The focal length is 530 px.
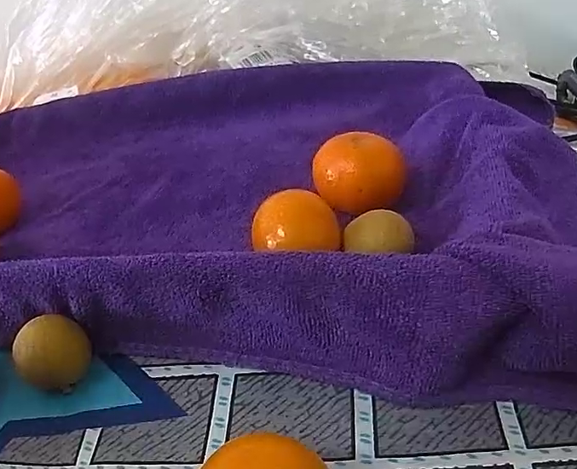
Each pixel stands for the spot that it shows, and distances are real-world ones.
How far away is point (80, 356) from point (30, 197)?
0.172 meters

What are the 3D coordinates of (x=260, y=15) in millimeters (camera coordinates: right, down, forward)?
(-19, -173, 386)

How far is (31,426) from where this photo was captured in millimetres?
155

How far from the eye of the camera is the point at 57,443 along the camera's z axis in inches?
5.81

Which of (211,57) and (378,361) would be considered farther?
(211,57)

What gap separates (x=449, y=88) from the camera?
276mm

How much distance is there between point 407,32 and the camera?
15.10 inches

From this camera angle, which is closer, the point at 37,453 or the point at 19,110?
the point at 37,453

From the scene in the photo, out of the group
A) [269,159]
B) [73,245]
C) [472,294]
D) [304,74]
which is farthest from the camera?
[304,74]

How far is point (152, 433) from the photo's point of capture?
146 millimetres

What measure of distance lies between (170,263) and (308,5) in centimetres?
29.9

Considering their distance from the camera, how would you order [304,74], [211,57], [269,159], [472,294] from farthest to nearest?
[211,57] → [304,74] → [269,159] → [472,294]

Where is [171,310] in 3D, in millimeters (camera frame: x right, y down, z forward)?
(-36, 23, 160)

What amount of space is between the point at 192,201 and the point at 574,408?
188 millimetres

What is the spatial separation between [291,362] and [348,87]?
207mm

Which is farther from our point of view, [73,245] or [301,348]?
[73,245]

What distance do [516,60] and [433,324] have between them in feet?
0.999

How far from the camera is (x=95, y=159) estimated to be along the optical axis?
0.326 m

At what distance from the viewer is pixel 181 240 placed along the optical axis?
225mm

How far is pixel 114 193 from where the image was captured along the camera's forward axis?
27.5cm

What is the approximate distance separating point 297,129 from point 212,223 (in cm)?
10.2

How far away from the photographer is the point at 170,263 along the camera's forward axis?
0.154 m

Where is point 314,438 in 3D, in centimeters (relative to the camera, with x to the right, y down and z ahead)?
(0.7, 5.6, 13.7)
